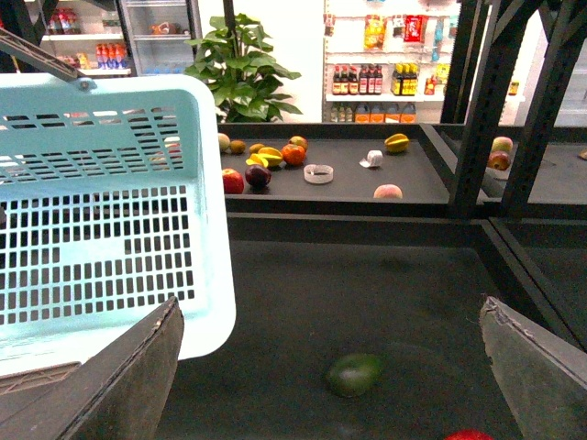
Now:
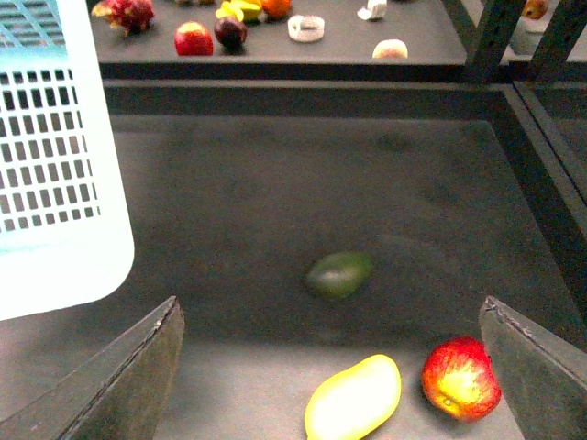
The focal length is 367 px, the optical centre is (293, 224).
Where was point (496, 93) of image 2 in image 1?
[476, 226]
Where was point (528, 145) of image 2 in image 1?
[506, 267]
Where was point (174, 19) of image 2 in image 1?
hidden
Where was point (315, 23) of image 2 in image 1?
[326, 170]
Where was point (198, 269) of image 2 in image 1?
[232, 368]
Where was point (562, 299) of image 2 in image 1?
hidden
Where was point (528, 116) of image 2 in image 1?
[503, 245]
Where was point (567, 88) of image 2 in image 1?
[532, 223]
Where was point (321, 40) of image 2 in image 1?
[331, 183]
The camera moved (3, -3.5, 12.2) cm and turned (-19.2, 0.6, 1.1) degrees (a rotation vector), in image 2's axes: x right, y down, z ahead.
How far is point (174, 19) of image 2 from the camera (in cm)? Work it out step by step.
In image 1: hidden, so can't triangulate
Estimated depth ≈ 110.4 cm
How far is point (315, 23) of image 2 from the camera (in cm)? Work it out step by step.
In image 1: (326, 170)
Lens distortion: small
Without the rotation = (326, 170) rotated by (19.2, -0.6, -1.1) degrees = (323, 32)
Shift in y = 32 - 23 = 9 px, too small to triangulate
Estimated depth ≈ 99.1 cm
